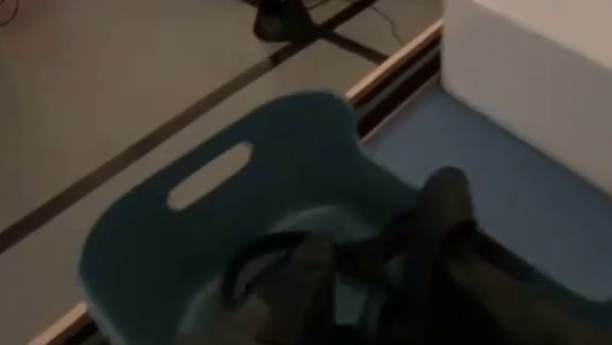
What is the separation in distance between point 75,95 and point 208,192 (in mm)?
1815

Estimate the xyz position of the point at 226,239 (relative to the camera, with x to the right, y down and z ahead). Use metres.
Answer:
(-0.041, 0.035, 0.243)

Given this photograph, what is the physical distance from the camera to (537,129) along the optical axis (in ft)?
0.934

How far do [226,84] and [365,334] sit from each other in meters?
1.654

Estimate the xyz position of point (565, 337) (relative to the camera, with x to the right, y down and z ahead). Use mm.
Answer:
(35, 22, 59)

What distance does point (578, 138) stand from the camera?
0.262m

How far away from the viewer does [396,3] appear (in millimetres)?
2066

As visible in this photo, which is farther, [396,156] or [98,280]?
[396,156]

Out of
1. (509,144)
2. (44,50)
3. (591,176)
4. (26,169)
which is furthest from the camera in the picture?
(44,50)

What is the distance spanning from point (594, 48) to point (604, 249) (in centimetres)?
17.6

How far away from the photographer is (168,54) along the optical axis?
6.377 feet

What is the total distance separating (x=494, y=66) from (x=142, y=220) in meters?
0.226

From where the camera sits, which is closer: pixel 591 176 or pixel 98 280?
pixel 98 280

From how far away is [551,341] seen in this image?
0.058m

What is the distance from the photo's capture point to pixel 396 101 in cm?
33.3

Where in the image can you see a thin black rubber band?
[254, 261]

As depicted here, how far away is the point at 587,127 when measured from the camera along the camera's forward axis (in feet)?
0.828

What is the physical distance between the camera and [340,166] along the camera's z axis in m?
0.250
